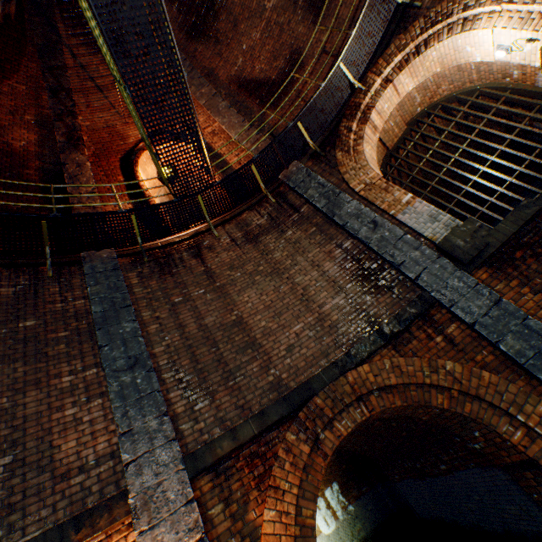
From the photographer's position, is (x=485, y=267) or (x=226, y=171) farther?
(x=226, y=171)

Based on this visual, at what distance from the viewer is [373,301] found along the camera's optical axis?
17.4 ft

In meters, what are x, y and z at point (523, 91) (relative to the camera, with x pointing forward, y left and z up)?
(7.05, -6.58, 4.68)

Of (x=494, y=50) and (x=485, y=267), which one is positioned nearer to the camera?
(x=485, y=267)

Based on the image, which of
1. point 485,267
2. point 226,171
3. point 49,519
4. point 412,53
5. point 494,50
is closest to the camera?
point 49,519

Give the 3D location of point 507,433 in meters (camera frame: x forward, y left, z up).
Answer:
(3.79, -3.31, -2.27)

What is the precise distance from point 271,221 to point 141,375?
15.3 ft

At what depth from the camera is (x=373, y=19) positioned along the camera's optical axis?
6348 millimetres

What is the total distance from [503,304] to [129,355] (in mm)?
6155

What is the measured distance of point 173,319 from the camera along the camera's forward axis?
5.48 metres

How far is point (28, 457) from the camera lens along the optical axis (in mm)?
3354

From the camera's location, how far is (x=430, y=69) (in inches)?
261

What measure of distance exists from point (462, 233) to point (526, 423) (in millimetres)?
3031

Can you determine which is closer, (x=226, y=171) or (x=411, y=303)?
(x=411, y=303)

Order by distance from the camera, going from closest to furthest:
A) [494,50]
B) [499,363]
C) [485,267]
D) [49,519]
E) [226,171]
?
1. [49,519]
2. [499,363]
3. [485,267]
4. [494,50]
5. [226,171]

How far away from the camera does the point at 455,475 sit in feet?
22.8

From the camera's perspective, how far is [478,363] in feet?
14.0

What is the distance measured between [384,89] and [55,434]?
371 inches

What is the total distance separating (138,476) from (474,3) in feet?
32.3

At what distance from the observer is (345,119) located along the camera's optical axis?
23.8 feet

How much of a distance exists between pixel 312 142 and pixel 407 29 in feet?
10.3

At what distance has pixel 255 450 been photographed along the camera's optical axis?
3.97 metres

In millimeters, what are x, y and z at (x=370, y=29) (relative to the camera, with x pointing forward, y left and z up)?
(6469, -2375, 5771)
